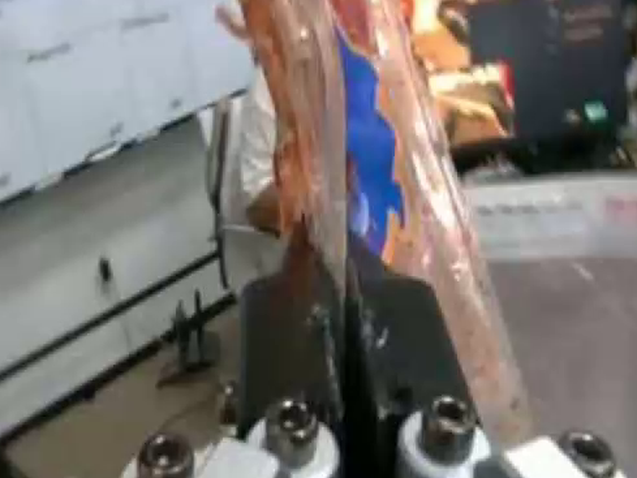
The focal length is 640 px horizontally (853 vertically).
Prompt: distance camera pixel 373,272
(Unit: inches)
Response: Around 5.1 in.

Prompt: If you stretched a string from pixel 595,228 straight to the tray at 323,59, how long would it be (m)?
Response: Around 0.225 m, point to point.

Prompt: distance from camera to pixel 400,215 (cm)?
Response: About 15.7 cm from the camera.

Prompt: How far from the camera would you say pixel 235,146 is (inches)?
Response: Somewhere near 80.5 in.

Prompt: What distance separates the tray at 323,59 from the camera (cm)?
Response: It's 13.7 cm away.

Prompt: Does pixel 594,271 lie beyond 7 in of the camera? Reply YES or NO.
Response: YES

